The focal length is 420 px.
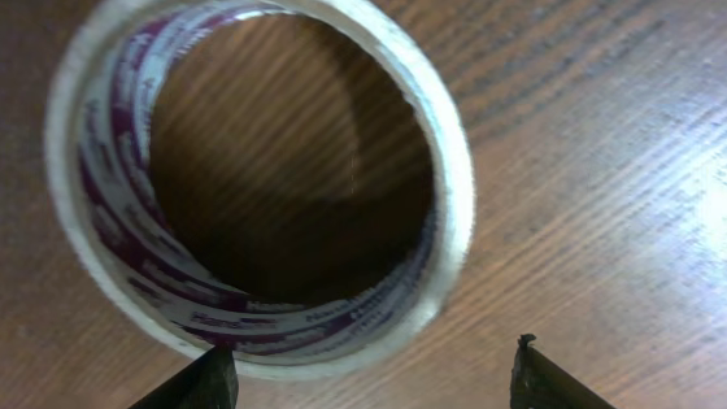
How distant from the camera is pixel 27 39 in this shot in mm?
108

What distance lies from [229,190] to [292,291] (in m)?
0.03

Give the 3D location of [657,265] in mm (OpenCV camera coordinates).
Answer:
(75, 16, 105)

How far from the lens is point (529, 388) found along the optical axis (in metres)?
0.08

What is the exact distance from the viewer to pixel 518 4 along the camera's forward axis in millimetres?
90

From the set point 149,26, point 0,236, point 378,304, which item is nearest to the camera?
point 149,26

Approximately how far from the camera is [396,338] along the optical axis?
0.305ft

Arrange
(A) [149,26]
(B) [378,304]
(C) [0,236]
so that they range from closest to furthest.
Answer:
(A) [149,26] < (B) [378,304] < (C) [0,236]

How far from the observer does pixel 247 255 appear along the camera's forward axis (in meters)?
0.12

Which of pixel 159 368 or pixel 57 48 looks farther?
pixel 159 368

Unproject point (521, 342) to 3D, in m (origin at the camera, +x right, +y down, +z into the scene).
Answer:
(0.045, 0.039, 0.117)

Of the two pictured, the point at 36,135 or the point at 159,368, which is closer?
the point at 36,135

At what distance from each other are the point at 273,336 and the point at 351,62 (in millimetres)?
71

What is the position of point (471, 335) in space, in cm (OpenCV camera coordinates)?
(3.1, 3.7, 11.9)

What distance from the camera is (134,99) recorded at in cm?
10.1

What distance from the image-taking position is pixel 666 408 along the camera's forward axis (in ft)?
0.39

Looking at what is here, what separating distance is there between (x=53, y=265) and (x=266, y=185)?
0.250 ft

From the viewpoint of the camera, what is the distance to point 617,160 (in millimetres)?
98

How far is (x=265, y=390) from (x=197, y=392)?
0.218 feet

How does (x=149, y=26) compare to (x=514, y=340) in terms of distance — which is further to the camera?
(x=514, y=340)

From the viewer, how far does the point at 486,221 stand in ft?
0.35

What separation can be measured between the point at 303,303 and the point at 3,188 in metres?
0.09
